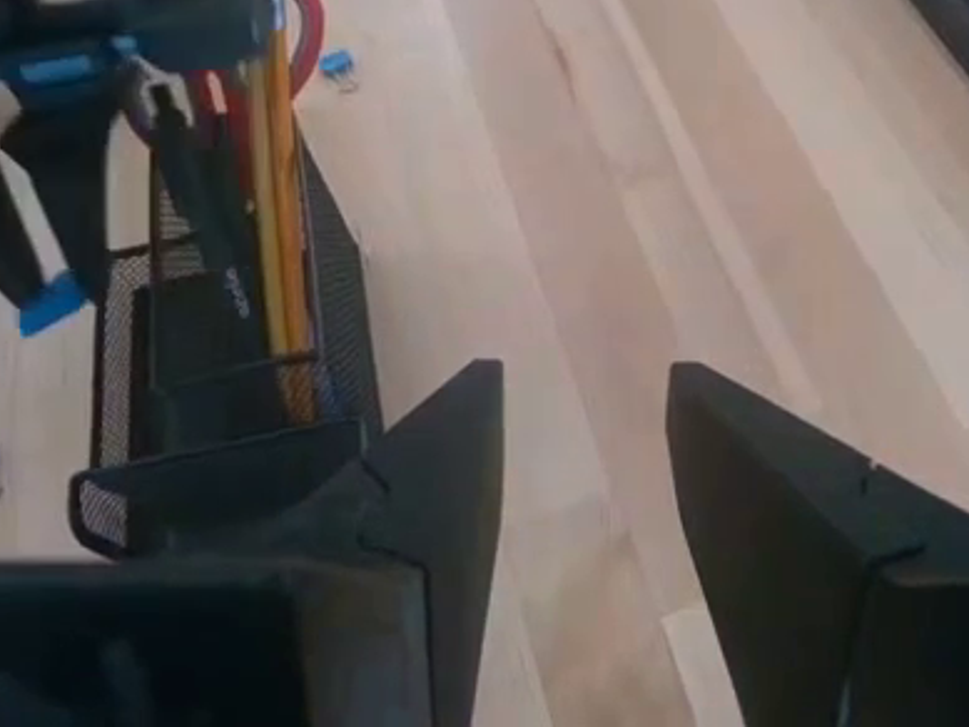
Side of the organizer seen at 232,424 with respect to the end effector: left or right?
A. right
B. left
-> B
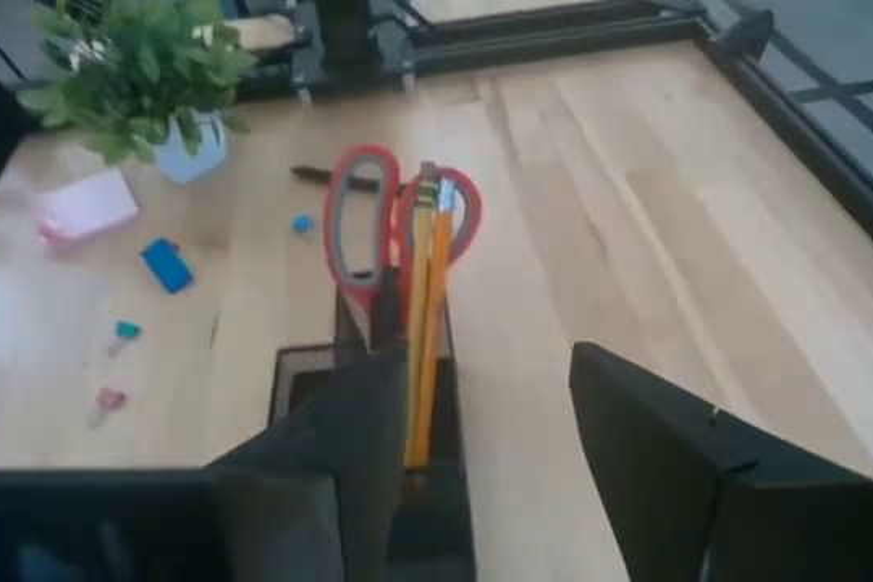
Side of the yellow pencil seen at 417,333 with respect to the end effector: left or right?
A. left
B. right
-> A
